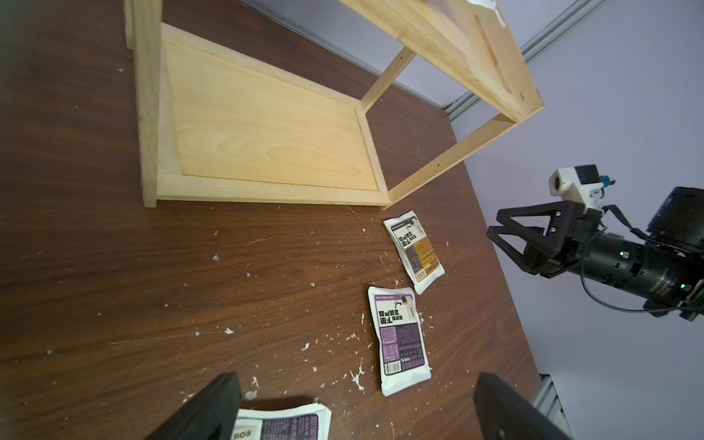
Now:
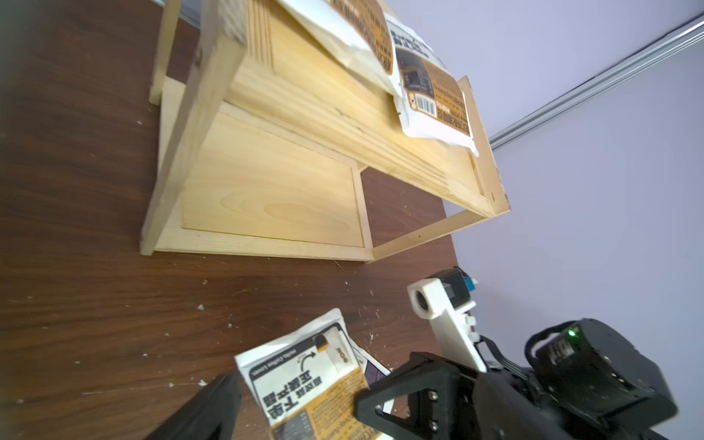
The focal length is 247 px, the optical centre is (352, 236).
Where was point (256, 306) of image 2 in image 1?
[273, 254]
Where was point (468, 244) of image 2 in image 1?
[488, 183]
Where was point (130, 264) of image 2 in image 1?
[135, 217]
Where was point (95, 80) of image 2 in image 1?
[62, 26]
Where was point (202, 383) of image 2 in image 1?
[228, 332]
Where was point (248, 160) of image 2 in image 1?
[242, 103]
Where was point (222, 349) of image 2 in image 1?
[244, 298]
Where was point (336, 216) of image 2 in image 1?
[345, 159]
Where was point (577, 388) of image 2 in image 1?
moved
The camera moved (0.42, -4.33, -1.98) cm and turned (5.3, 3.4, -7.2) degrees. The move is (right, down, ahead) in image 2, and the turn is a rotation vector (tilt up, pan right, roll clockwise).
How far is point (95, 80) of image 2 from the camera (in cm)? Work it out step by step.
Same point in image 1: (62, 26)
Lens distortion: small, but non-square pixels can throw off triangulation
Estimated depth ≈ 24.0 cm
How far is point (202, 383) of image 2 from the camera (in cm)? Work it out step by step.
Same point in image 1: (228, 332)
Lens distortion: small, but non-square pixels can throw off triangulation
Estimated depth ≈ 23.0 cm
